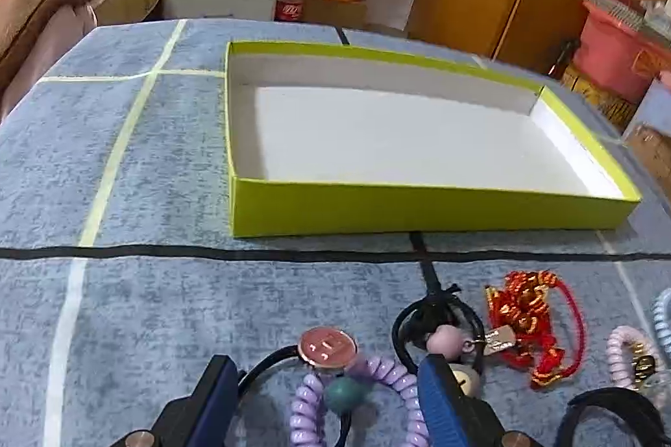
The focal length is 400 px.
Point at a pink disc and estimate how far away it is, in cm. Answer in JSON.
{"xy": [329, 350], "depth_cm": 13.4}
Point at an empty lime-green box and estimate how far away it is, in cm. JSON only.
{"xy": [423, 207], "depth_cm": 18.0}
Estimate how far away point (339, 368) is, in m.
0.130
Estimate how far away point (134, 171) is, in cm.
18.9
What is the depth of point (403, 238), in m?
0.195
